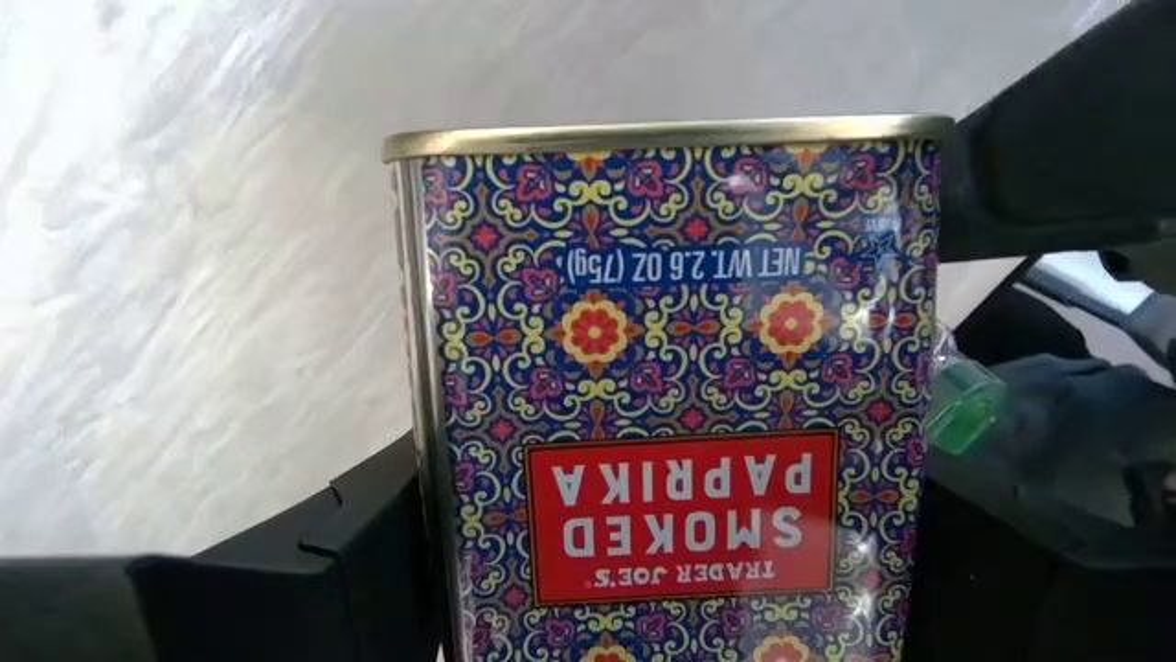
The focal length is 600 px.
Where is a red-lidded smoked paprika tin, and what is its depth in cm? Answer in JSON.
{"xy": [671, 370], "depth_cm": 7.6}
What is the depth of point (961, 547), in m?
0.069
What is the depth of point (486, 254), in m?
0.073
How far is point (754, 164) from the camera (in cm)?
7.2
